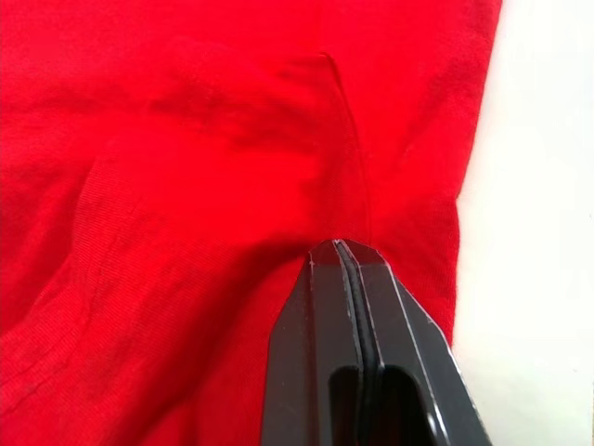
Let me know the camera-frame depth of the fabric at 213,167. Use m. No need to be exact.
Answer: From the lens, the fabric at 213,167 is about 0.10 m away.
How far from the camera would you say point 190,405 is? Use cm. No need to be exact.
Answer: Along the camera's viewing axis, point 190,405 is 9 cm out.
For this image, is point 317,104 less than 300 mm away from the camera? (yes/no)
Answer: yes
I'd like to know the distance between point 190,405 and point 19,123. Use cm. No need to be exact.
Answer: The vector from point 190,405 to point 19,123 has a length of 10 cm.
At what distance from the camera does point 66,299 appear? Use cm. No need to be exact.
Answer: Point 66,299 sits 9 cm from the camera.
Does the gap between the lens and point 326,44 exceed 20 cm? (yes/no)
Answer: no
